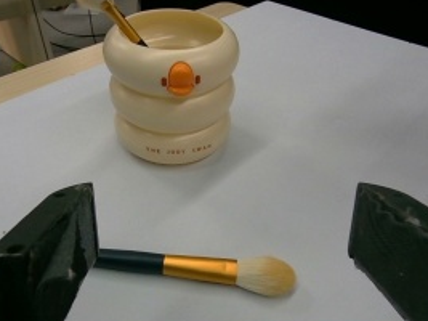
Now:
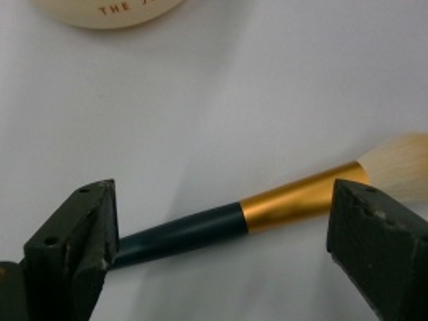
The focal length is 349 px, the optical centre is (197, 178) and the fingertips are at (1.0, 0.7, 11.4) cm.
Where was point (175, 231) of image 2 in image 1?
[123, 254]
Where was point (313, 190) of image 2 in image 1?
[206, 263]
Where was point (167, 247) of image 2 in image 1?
[114, 261]
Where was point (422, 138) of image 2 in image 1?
[271, 258]
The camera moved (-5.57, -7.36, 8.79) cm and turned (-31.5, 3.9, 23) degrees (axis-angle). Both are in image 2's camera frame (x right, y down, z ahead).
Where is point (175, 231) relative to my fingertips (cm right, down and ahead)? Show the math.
Match in image 1: (123, 254)
Lens distortion: small
Without the rotation = (123, 254) rotated by (31.5, -3.9, -23) degrees = (94, 91)
Parallax in y = 91 - 231 = -140 px
Pixels from centre = 91 - 178 = -87 px
Depth = (focal length × move down - pixels from centre × move ahead) / parallax = (349 × (-7.36) - (-87) × 8.79) / (-140) = (-2568.64 - (-764.73)) / (-140) = -1803.91 / (-140) = 12.9 cm
Right of the camera = (x - centre x) × depth / focal length = (175 - 197) × 12.9 / 349 = -0.8 cm
Down from the camera = (y - centre y) × depth / focal length = (231 - 178) × 12.9 / 349 = 2.0 cm
Offset = (right, down, depth) - fingertips = (-0.8, 2.0, 12.9) - (1.0, 0.7, 11.4) = (-1.8, 1.3, 1.5) cm
If I closed now, would that point be between the fingertips? maybe
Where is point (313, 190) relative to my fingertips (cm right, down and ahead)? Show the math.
Match in image 1: (206, 263)
Lens distortion: small
Without the rotation = (206, 263) rotated by (31.5, -3.9, -23) degrees = (176, 65)
Parallax in x = 176 - 313 = -137 px
Pixels from centre = 176 - 197 = -21 px
Depth = (focal length × move right - pixels from centre × move ahead) / parallax = (349 × (-5.57) - (-21) × 8.79) / (-137) = (-1943.93 - (-184.59)) / (-137) = -1759.34 / (-137) = 12.8 cm
Right of the camera = (x - centre x) × depth / focal length = (313 - 197) × 12.8 / 349 = 4.3 cm
Down from the camera = (y - centre y) × depth / focal length = (190 - 178) × 12.8 / 349 = 0.4 cm
Offset = (right, down, depth) - fingertips = (4.3, 0.4, 12.8) - (1.0, 0.7, 11.4) = (3.3, -0.3, 1.4) cm
If I closed now, would that point be between the fingertips? maybe
